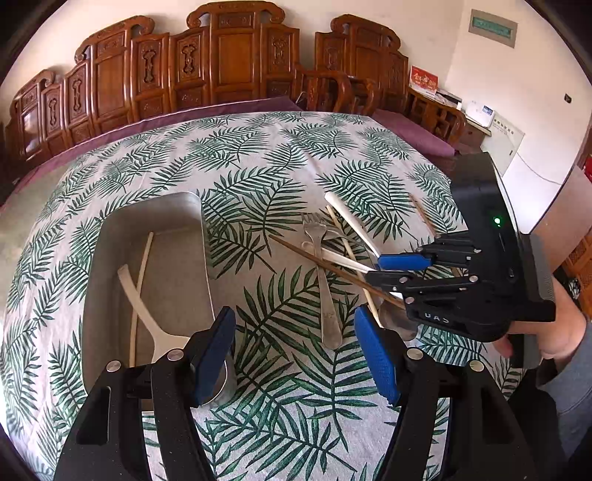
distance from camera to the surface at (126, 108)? 766 mm.
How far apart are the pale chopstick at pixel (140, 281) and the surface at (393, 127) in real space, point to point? 1107 mm.
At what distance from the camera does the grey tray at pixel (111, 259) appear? 187 mm.
